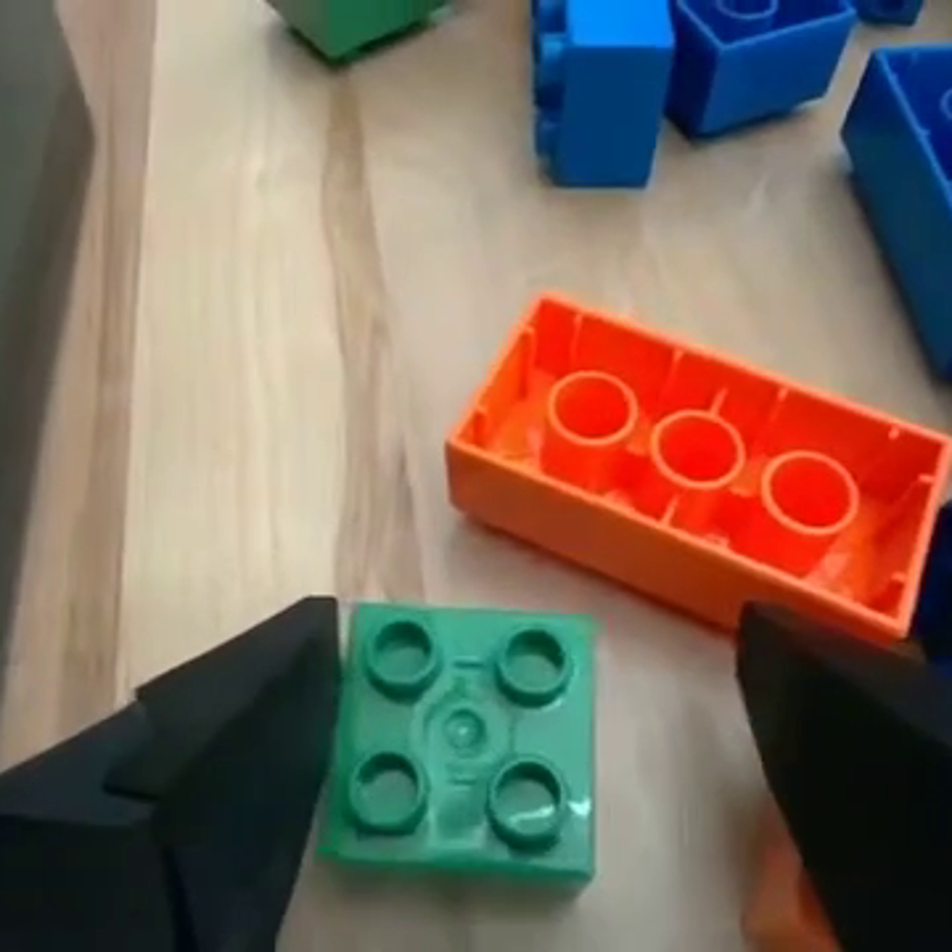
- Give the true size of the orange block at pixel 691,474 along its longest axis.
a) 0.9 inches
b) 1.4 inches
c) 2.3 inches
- c
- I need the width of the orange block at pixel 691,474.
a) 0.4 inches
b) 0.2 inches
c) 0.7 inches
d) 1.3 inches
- d
